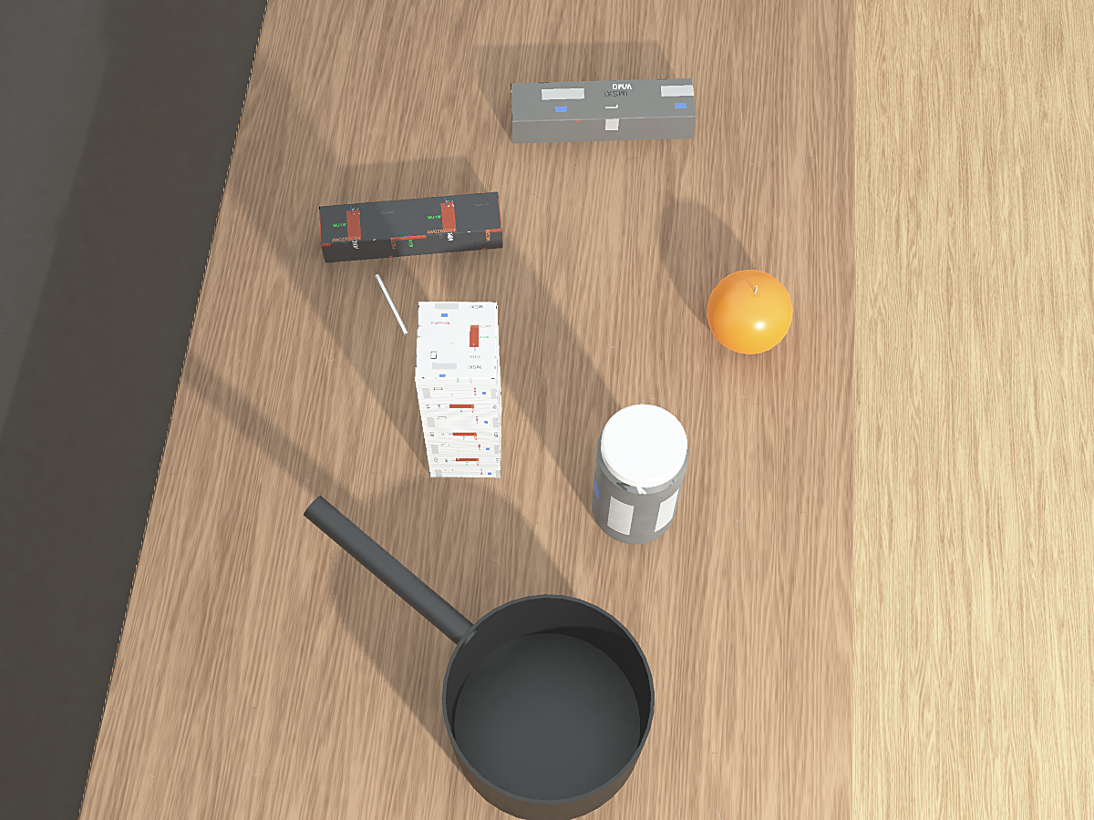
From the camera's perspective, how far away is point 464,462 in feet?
4.29

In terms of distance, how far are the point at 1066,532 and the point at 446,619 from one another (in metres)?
1.20

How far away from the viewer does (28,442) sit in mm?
1596

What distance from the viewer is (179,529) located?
1314 millimetres

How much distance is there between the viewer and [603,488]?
48.48 inches

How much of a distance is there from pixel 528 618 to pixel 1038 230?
1.39 metres

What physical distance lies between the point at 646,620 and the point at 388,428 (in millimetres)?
302

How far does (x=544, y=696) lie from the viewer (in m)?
1.25

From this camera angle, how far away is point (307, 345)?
1398 mm

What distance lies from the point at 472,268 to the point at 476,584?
0.33 meters

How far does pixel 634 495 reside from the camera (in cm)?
120.2

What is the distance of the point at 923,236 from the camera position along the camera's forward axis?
226.8 cm

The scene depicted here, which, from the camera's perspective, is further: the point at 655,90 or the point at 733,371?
the point at 655,90

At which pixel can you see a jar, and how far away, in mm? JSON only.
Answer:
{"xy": [639, 474], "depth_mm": 1184}

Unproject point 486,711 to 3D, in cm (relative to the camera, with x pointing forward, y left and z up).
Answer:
(124.1, 5.2, -25.8)

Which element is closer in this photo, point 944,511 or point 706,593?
point 706,593

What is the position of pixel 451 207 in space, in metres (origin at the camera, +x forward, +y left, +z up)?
(1.427, 0.094, 0.200)

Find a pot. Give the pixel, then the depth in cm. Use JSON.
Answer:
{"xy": [528, 690], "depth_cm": 124.9}

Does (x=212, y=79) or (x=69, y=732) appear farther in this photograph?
(x=212, y=79)
